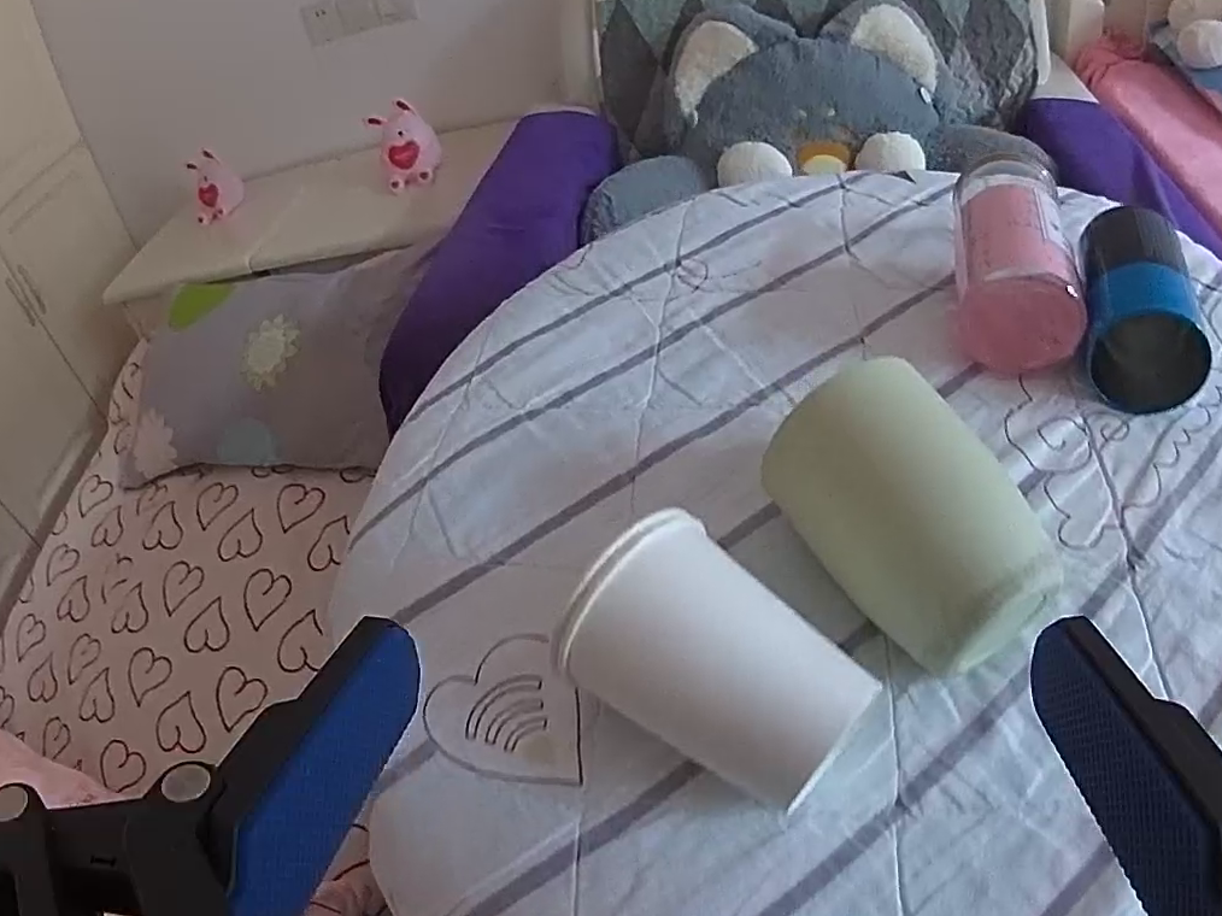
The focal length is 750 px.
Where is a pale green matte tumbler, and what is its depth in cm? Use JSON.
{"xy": [900, 500], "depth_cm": 24.3}
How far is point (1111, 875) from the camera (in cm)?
18.9
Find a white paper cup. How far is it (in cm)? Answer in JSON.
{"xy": [673, 630], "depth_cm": 21.9}
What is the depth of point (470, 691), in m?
0.267
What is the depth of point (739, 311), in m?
0.422
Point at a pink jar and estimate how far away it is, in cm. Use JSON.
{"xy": [1021, 310], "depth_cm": 33.8}
